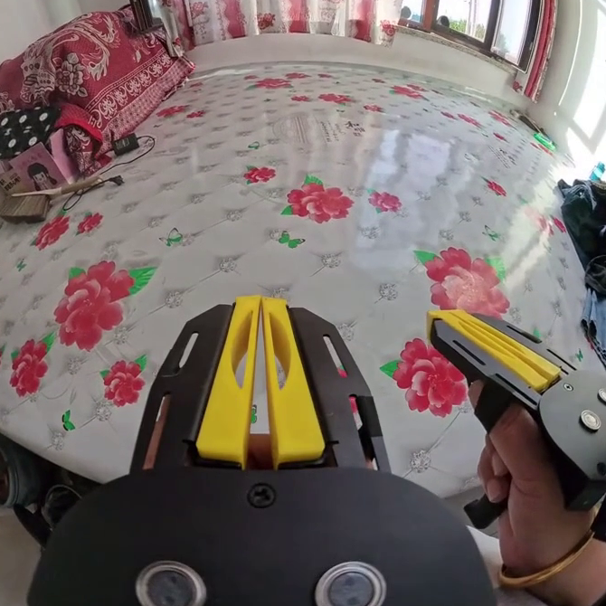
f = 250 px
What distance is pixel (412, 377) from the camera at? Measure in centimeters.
39.2

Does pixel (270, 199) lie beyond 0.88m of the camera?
no

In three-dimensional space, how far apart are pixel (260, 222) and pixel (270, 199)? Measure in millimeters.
87

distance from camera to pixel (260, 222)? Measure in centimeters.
54.0

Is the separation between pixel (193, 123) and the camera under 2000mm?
yes

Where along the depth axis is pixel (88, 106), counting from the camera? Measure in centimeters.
53.3

